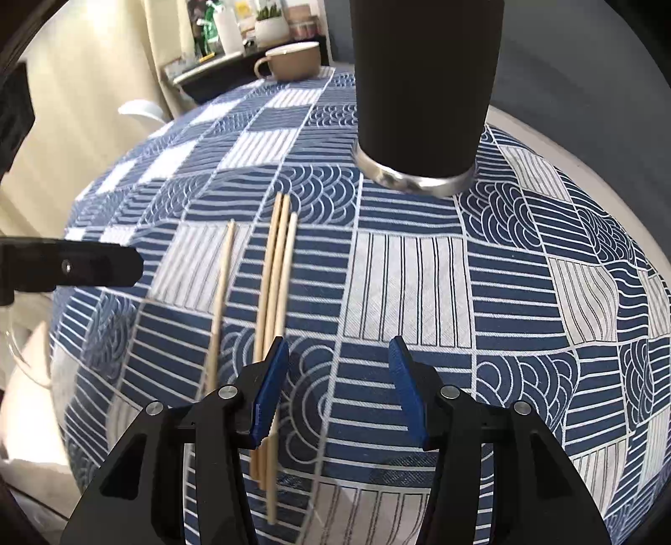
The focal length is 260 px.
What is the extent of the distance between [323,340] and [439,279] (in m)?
0.076

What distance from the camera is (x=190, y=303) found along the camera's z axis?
0.153 meters

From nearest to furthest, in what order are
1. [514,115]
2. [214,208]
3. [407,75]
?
[407,75] < [214,208] < [514,115]

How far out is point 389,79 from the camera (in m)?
0.123

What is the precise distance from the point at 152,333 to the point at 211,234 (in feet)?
0.286

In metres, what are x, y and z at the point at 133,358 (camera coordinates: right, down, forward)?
(-0.142, 0.056, 0.135)

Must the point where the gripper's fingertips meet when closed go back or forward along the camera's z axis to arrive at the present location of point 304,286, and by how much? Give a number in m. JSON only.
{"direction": "forward", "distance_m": 0.023}

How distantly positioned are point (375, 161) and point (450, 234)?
0.084m

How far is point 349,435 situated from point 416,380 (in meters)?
0.050

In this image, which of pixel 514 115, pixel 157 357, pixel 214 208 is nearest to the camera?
pixel 157 357

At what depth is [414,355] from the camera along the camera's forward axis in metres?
0.125

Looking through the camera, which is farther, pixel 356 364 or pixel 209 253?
pixel 209 253

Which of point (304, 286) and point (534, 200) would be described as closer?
point (304, 286)

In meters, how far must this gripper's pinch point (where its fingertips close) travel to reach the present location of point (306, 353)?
0.016

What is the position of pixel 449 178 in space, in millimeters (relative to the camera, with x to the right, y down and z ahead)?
(89, -78, 176)

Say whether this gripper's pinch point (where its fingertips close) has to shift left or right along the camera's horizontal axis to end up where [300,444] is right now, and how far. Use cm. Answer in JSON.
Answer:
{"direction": "left", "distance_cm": 1.8}

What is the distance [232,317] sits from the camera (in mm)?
146

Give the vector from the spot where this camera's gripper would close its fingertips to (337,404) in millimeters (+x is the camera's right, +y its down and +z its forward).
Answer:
(0, 25, -13)

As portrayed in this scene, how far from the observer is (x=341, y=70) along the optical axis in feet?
1.241

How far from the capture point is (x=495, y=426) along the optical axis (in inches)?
2.38

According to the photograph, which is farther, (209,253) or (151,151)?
(151,151)

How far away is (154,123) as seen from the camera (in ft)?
1.409

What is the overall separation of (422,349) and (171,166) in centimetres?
33.6

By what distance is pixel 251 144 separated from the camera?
247 millimetres

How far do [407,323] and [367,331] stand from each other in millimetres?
22

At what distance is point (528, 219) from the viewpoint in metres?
0.164

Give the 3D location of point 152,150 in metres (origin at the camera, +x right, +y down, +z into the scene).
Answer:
(-0.299, -0.211, 0.305)
